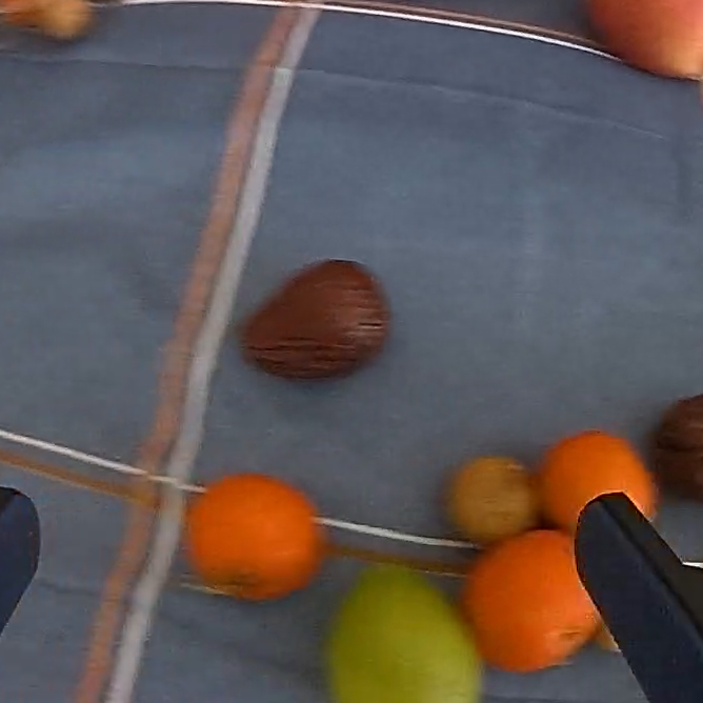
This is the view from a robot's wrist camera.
Were the small tan fruit at (491, 497) swapped with the orange at (255, 537), would the small tan fruit at (491, 497) move toward the right side of the frame? Return JSON.
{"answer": "no"}
Which way, left or right in the image, would the orange at (255, 537) be shoved if the small tan fruit at (491, 497) were pushed straight into it? Return JSON.
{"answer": "left"}
